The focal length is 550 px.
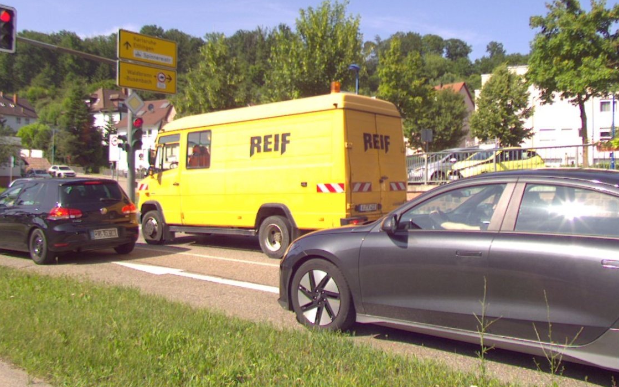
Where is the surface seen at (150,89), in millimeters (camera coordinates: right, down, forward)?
(-5657, -3598, 19792)

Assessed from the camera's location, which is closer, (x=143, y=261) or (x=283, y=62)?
(x=143, y=261)

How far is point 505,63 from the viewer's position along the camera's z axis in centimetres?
3949

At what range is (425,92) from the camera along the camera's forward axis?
1058 inches

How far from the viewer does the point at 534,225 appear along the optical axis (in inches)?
152

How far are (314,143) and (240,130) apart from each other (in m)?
1.87

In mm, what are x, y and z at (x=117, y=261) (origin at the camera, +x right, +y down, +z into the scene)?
(-3407, 1157, 10073)

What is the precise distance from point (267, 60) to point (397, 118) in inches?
515

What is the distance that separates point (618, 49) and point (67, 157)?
77.1 metres

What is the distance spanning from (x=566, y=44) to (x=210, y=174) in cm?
1110

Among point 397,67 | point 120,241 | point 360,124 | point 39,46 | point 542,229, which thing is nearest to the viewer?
point 542,229

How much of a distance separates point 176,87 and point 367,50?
7.86 meters

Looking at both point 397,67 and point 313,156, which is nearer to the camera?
point 313,156

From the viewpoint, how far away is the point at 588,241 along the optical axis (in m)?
3.50

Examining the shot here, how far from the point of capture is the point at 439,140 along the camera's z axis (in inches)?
2019

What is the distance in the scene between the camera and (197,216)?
1114 centimetres

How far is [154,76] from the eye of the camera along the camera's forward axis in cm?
1988

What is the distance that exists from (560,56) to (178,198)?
1226 cm

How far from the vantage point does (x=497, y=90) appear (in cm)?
3816

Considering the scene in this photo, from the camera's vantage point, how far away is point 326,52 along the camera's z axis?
2154cm

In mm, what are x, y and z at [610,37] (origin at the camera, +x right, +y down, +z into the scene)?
(9131, -4611, 16170)

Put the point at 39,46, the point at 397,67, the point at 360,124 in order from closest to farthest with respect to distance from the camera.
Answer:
the point at 360,124, the point at 39,46, the point at 397,67
